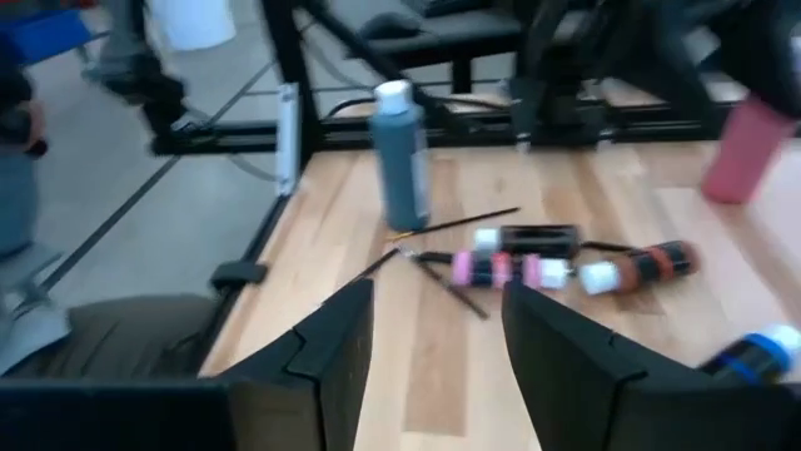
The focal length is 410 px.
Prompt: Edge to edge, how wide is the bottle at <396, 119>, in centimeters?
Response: Roughly 5.0 centimeters.

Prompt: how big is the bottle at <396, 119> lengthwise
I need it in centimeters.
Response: Probably 16.1 centimeters.

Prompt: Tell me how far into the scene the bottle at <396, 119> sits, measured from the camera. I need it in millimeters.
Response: Depth: 379 millimeters.

